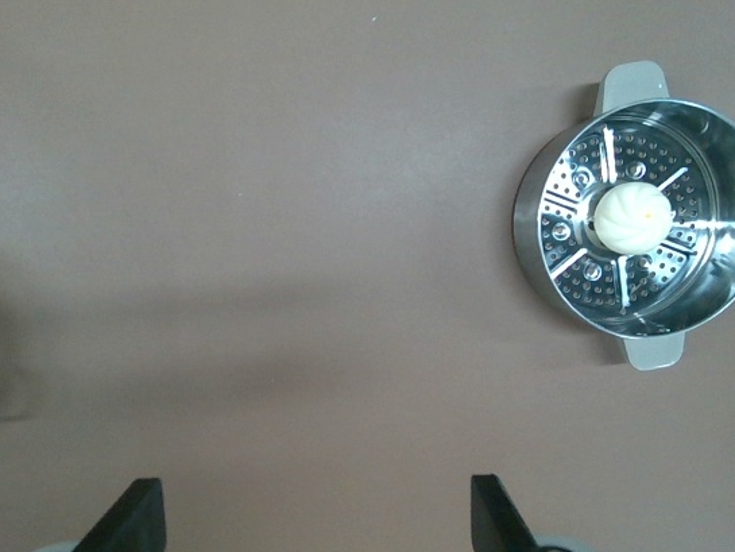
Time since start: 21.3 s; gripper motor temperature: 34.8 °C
Query: What is the distance between the camera and the steel steamer pot at (532, 231)? A rough figure will do. Don't use digits.
Result: fifty-four centimetres
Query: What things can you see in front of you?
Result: I can see a round metal steamer with a white bun in it, on a plain brownish surface, and the dark tips of my gripper.
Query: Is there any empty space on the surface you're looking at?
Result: Yes, plenty.
Query: If I'm looking through this camera, how far away is the white bun at (631, 217)? A rough figure will do. Don't use digits.
Result: fifty-six centimetres
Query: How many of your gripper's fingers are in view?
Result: Two fingers.
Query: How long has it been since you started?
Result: It has been 21.3 s since I started.
Query: Could you estimate how far the point at (165, 4) is from the camera? A rough figure will do. Don't use digits.
Result: fifty-five centimetres
Query: Give an estimate of the distance between the white bun at (631, 217) and the steel steamer pot at (532, 231). A rough figure will do. Don't use digits.
Result: eleven centimetres
